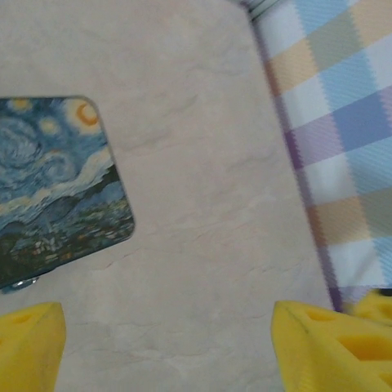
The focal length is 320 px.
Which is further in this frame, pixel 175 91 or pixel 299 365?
pixel 175 91

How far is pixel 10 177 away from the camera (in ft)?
0.685

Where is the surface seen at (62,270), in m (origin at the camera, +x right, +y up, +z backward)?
(-0.126, -0.070, -0.291)

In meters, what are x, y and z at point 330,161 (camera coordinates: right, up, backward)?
(0.277, 0.072, -0.689)

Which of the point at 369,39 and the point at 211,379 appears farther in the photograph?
the point at 369,39

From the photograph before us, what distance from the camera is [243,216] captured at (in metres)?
0.507

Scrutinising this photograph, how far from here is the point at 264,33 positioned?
767 millimetres

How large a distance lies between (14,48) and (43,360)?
0.342 meters

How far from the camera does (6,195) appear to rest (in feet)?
0.670

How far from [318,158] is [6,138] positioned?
631 millimetres

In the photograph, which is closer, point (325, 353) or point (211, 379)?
point (325, 353)

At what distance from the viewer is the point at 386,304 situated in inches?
6.06

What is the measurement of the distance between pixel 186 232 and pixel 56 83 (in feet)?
0.766

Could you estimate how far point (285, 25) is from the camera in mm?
733

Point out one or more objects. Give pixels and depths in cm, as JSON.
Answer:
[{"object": "Starry-Night tin", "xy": [7, 197], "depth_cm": 20.4}]

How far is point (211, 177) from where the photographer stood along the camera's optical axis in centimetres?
47.9

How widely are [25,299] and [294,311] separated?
25.5 cm

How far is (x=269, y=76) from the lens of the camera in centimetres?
76.9
